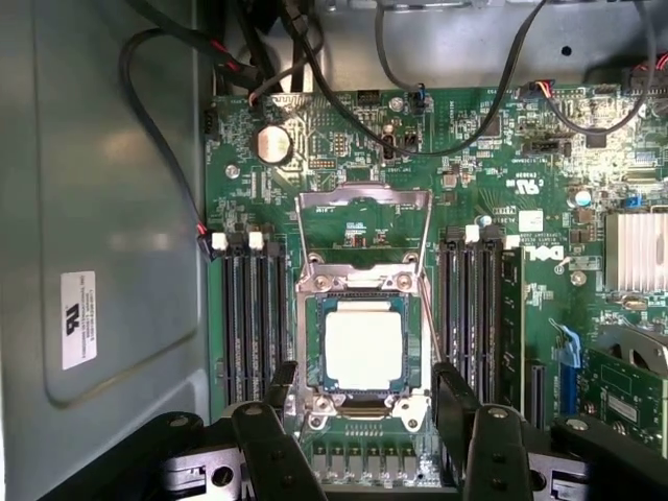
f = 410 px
please estimate depth for the socket @ (x=313, y=285) -> Somewhere near 23.0 cm.
How far into the scene is the green motherboard @ (x=492, y=145), counting from the camera? -> It's about 22.9 cm away.
How far is the green motherboard @ (x=492, y=145) away from the socket @ (x=313, y=285)? -> Straight line: 12.7 cm.
